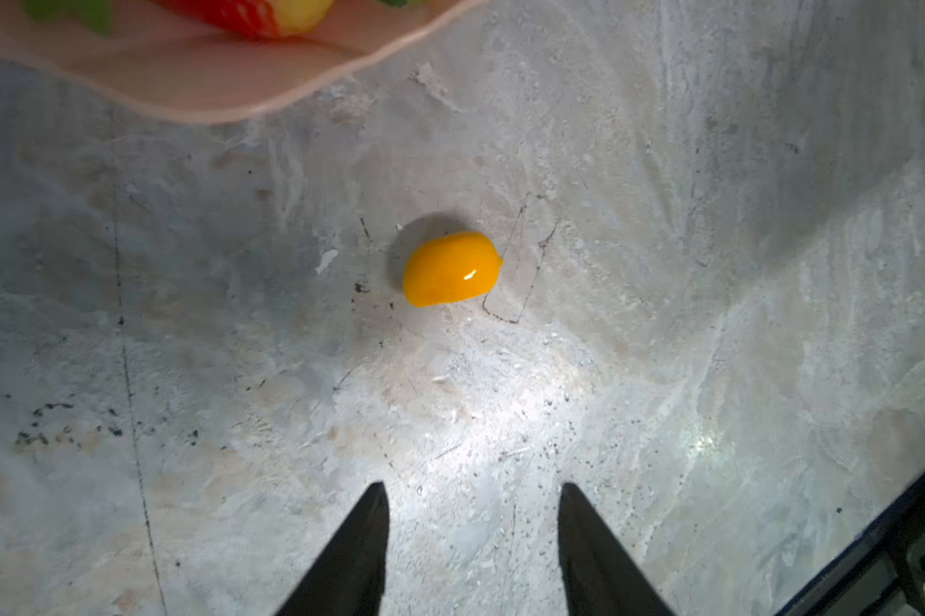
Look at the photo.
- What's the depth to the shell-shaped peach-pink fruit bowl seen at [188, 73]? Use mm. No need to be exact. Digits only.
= 97
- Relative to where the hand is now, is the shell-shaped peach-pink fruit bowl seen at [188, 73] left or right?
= left
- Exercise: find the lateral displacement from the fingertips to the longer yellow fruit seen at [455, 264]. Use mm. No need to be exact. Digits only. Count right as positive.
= -7
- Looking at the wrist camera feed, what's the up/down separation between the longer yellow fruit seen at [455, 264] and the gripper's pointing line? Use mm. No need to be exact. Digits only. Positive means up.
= +24
